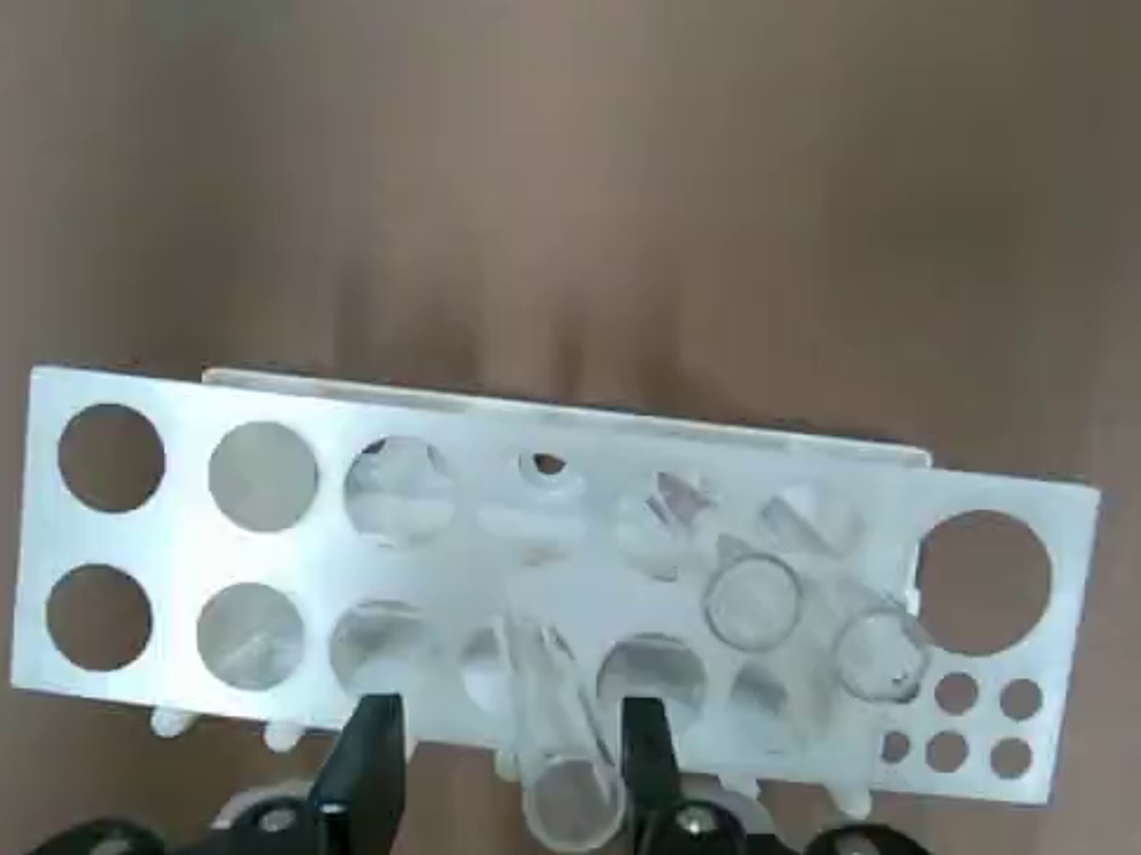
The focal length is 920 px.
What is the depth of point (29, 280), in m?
0.280
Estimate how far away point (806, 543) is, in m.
0.188
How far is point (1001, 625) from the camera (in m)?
0.286
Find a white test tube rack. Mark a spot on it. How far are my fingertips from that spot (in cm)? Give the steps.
Where the fingertips would meet: at (514, 743), depth ≈ 15.6 cm
White test tube rack: at (559, 579), depth ≈ 18.6 cm
Forward = object depth - fingertip depth = 18.6 - 15.6 = 3.0 cm
Right of the fingertips ≈ 0.8 cm
Down from the fingertips ≈ -2.4 cm
Distance = √(forward² + right² + down²) = √(3.0² + 0.8² + (-2.4)²) = 3.9 cm
